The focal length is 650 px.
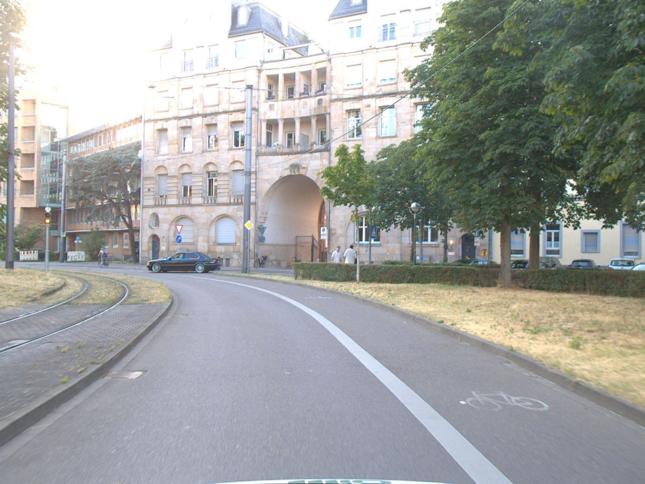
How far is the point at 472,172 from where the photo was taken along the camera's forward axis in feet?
74.0

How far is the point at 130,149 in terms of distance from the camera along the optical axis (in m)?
76.5

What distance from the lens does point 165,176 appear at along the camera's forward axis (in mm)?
62928

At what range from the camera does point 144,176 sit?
2523 inches

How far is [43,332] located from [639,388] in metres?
11.6

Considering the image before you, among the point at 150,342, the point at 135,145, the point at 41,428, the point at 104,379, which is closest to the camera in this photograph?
the point at 41,428

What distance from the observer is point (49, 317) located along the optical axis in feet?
57.6

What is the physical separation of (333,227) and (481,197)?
32.9 m

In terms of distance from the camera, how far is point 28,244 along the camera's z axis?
2940 inches

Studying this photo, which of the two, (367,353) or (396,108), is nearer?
(367,353)

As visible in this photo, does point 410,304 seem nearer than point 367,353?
No

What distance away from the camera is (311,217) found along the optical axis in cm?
6592

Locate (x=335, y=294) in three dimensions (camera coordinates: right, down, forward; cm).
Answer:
(50, 195, 2527)

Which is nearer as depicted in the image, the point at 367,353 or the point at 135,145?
the point at 367,353

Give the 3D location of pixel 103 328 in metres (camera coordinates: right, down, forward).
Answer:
(-5.04, 1.89, 14.91)

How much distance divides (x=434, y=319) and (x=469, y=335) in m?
2.99

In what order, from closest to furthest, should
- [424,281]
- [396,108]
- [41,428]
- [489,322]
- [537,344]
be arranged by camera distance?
[41,428], [537,344], [489,322], [424,281], [396,108]

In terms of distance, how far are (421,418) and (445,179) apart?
17.4m

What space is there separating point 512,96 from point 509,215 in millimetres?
3589

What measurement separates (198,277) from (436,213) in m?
17.1

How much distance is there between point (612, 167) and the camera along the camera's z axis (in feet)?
49.9

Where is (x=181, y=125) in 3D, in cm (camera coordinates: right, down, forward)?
(-1343, -1054, 6154)

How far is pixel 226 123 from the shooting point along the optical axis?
5924 cm
